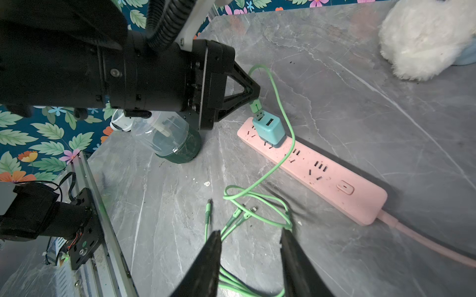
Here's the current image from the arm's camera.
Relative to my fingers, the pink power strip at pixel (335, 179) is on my right.
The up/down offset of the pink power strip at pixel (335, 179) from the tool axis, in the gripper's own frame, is 1.6in down.
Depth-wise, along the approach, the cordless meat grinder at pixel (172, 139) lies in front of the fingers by 8.4in.
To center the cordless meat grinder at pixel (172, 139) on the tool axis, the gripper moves 5.3in left and 1.6in down.
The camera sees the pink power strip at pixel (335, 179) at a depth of 8.2in.
